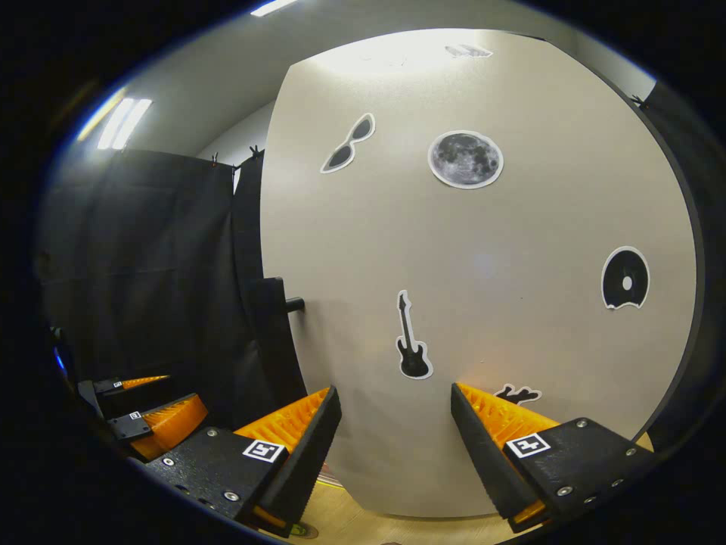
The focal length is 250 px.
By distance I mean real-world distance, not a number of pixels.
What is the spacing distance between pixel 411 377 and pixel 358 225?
0.130m

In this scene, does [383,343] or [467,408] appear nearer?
[467,408]

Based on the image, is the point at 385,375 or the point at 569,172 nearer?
the point at 569,172

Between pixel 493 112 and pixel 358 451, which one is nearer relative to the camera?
pixel 493 112

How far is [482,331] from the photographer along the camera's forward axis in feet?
0.432

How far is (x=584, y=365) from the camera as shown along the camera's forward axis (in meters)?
0.094

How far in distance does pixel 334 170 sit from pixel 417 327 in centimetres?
15.8

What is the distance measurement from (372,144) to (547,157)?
135mm

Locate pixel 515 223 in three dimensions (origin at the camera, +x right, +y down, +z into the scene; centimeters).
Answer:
(9.1, -3.5, 12.3)

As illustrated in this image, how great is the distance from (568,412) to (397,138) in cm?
26.8

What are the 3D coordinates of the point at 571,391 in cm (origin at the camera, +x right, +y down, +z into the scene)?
(13.5, 9.0, 9.6)

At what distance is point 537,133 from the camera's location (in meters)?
0.109

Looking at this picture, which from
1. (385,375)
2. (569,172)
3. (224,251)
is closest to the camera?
(569,172)

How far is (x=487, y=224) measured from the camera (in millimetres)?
132

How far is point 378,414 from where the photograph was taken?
6.52 inches

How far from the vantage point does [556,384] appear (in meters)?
0.102

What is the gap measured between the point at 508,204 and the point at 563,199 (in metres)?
0.039

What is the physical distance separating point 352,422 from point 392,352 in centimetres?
9.6

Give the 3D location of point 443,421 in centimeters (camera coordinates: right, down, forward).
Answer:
(5.6, 12.4, 13.9)

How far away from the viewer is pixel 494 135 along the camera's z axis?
126 mm

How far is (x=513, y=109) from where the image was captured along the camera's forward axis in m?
0.116

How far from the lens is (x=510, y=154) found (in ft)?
0.399

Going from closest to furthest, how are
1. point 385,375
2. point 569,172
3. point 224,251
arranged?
point 569,172 → point 385,375 → point 224,251
